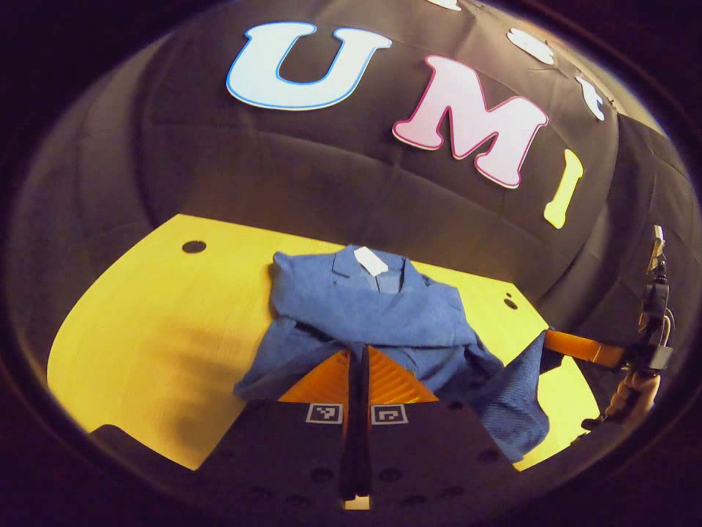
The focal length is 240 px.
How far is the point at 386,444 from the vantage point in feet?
0.172

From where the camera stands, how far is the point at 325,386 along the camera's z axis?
100 millimetres

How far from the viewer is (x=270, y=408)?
0.073m

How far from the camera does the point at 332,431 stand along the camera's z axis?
0.061 meters

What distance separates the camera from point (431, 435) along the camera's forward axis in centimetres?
5.5

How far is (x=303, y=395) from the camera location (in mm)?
90

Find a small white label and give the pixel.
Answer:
(368, 261)

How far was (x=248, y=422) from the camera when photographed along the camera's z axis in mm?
61

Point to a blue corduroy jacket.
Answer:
(372, 315)

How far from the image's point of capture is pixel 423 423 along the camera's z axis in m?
0.063

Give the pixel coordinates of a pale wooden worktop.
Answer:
[145, 330]
